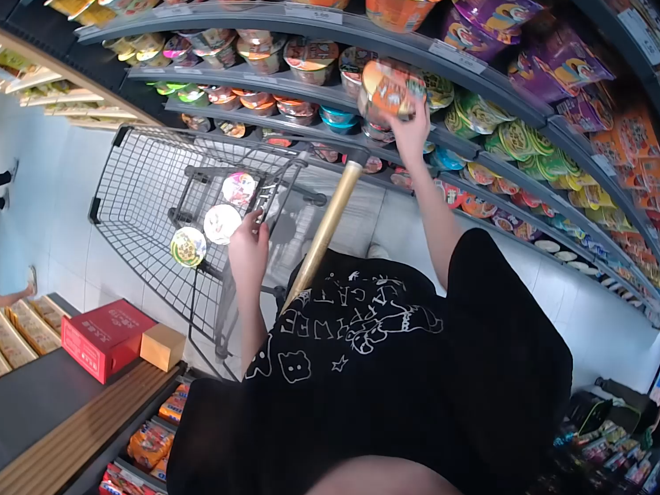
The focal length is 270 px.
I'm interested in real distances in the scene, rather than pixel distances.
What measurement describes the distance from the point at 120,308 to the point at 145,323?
204mm

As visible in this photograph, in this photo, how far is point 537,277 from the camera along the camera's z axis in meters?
1.581

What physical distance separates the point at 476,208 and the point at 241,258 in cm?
125.8

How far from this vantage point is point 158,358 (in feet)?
3.810

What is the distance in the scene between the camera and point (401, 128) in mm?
462

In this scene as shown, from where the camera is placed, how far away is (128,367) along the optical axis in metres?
1.018

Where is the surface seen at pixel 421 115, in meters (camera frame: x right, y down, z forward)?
(0.173, -0.245, 0.444)

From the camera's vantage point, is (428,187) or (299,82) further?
(299,82)

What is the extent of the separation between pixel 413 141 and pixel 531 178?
1.763 feet

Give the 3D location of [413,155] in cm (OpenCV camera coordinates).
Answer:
(15.4, -16.8, 46.2)

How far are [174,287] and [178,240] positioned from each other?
23.4 cm

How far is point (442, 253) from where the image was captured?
0.438 metres

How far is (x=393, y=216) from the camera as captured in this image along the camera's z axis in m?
1.410

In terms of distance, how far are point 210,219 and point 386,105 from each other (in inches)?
26.31

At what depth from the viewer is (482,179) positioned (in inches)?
35.08

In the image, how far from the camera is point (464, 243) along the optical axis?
1.083ft

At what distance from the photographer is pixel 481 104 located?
0.476 meters

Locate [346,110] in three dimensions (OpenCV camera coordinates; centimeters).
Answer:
(5.3, -40.4, 72.5)

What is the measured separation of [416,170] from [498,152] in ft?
1.301
